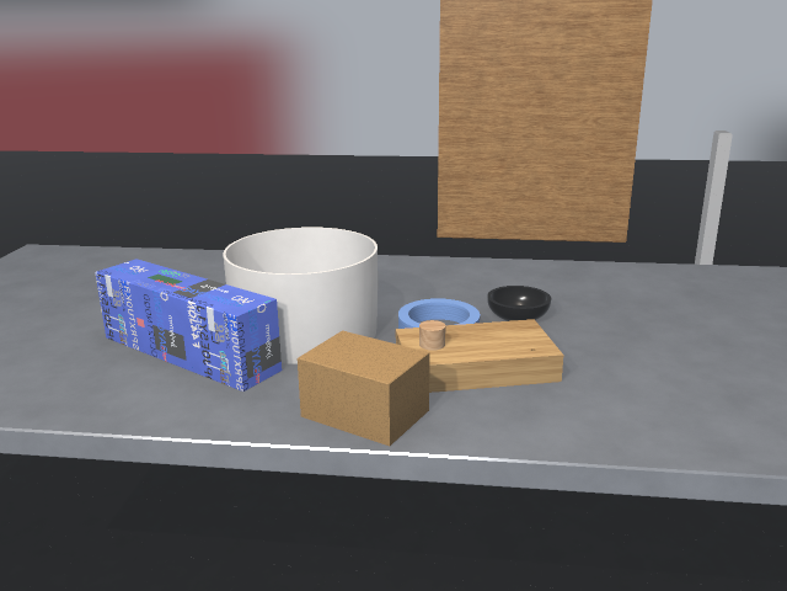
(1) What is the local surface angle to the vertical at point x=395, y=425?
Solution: roughly 0°
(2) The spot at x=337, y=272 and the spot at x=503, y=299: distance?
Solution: roughly 0.273 metres
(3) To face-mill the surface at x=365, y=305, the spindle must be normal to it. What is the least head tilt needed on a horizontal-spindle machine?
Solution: roughly 2°
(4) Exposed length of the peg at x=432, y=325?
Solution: roughly 0.023 metres
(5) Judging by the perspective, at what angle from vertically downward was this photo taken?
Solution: roughly 69°
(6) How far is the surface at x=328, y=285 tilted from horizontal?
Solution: roughly 90°
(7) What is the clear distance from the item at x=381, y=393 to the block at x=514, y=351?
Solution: roughly 0.020 metres
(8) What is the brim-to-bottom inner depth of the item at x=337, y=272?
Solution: roughly 0.106 metres
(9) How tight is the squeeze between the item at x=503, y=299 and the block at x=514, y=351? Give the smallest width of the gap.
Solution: roughly 0.046 metres
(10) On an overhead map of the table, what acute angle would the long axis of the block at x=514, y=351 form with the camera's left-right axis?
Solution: roughly 8°
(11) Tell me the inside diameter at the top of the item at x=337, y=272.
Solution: roughly 0.177 metres
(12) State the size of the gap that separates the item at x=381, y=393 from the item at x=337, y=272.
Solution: roughly 0.062 metres
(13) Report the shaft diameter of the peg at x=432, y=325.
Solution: roughly 0.028 metres
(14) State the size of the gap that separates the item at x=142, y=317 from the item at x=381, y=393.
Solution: roughly 0.080 metres
